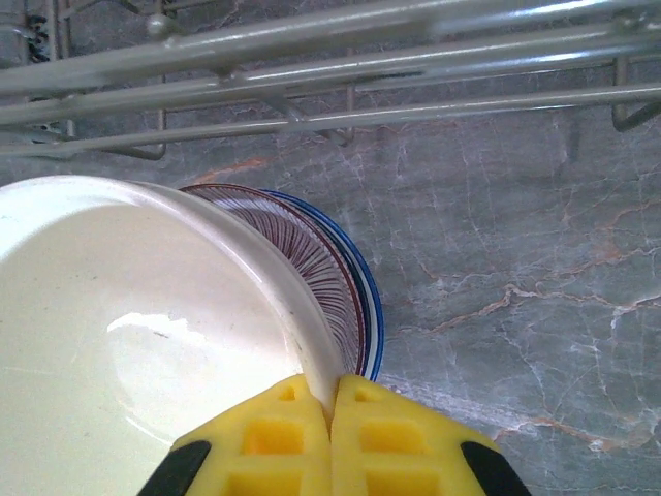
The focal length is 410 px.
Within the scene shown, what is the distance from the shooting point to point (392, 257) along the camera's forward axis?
8.60 inches

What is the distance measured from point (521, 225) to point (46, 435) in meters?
0.208

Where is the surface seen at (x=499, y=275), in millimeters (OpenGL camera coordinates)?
(83, -15, -202)

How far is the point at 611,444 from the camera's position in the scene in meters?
0.189

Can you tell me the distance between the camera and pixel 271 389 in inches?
3.24

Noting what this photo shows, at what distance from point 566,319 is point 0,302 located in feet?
0.737

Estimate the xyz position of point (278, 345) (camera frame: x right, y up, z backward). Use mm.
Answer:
(-17, -30, -120)

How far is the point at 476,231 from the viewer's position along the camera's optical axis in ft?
0.671

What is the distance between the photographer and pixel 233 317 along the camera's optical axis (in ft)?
0.399

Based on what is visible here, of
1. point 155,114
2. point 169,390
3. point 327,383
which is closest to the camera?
point 327,383

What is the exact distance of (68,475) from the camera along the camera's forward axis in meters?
0.126

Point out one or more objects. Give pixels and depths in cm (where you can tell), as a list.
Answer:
- cream bowl (134, 341): 13.4 cm
- blue-rimmed striped bowl (341, 279)

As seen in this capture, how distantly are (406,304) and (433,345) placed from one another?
0.026 meters

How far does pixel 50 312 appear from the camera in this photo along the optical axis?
12.6 cm

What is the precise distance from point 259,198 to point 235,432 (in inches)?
3.91

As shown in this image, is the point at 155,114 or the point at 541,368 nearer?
the point at 541,368

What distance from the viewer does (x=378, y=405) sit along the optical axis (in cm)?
7.6

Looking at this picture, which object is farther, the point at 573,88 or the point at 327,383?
the point at 573,88
